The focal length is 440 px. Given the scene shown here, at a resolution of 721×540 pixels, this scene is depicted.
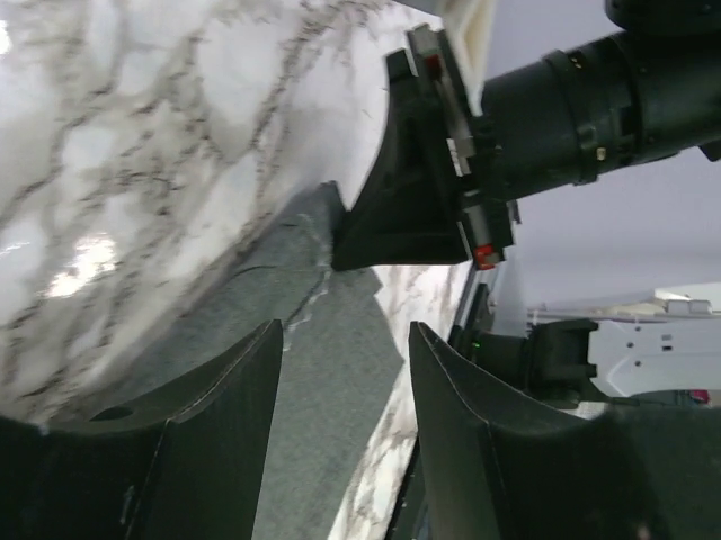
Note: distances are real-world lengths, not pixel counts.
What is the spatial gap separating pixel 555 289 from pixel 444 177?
0.699m

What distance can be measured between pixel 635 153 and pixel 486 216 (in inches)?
2.57

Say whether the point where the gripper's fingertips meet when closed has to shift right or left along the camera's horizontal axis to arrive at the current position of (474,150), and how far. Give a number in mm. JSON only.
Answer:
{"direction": "right", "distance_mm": 47}

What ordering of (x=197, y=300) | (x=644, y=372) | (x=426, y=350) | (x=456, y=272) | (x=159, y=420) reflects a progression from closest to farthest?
(x=159, y=420) < (x=426, y=350) < (x=197, y=300) < (x=644, y=372) < (x=456, y=272)

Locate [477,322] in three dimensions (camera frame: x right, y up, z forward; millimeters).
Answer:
(137, -57, 530)

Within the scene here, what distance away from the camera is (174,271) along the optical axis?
183 mm

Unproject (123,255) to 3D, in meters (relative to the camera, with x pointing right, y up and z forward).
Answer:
(-0.090, 0.007, 0.164)

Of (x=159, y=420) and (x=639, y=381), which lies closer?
(x=159, y=420)

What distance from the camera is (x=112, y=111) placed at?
6.25 inches

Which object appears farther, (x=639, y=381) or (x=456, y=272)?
(x=456, y=272)

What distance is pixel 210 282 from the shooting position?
19.9cm

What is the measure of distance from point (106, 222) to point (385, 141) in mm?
125

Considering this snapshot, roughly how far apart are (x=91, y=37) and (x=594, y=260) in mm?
761

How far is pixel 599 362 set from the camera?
0.412 meters

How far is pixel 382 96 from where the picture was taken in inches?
13.25

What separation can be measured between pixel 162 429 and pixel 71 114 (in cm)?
13.4

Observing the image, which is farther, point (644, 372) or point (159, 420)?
point (644, 372)

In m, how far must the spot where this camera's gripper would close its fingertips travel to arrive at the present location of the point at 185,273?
0.082

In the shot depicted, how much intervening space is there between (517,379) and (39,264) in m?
0.442

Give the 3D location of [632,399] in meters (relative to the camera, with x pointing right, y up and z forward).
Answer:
(0.254, -0.118, 0.412)

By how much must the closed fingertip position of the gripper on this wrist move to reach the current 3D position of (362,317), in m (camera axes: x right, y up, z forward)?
(0.006, -0.009, 0.142)

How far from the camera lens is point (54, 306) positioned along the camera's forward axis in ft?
0.471

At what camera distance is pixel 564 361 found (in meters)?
0.436

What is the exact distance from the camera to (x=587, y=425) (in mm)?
38

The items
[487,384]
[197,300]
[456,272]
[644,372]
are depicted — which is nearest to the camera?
[487,384]

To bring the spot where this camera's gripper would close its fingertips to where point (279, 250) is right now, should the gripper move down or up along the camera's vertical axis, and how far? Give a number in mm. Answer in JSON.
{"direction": "up", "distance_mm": 32}

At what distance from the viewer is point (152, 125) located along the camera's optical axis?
6.79 inches
